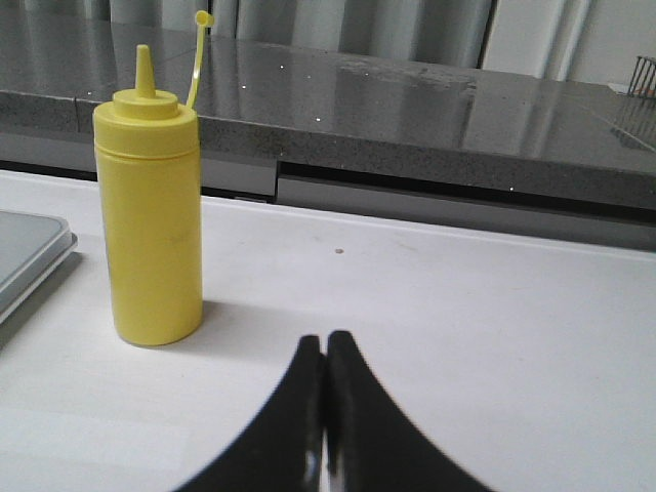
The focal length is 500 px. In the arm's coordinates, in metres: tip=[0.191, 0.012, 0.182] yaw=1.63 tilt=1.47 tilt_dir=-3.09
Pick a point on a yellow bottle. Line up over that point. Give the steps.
Yellow bottle: pixel (147, 133)
Where the gripper would land: below the picture
Offset right in the picture ≈ -0.106 m
Offset up in the picture ≈ 0.196 m
Picture right, in the arm's axes = (cos(yaw), sin(yaw)) = (cos(1.63), sin(1.63)) = (-0.059, 0.998)
Picture up, in the arm's axes = (-sin(yaw), cos(yaw)) = (-0.998, -0.059)
Move = offset right · picture right + offset up · picture up = -0.106 · (-0.059, 0.998) + 0.196 · (-0.998, -0.059) = (-0.189, -0.117) m
Goal = tip + move = (0.191, 0.012) + (-0.189, -0.117) = (0.002, -0.105) m
Distance to move = √((-0.189)² + (-0.117)²) = 0.222 m
Lined up to begin with (within 0.02 m)? 0.222 ≥ 0.02, so no
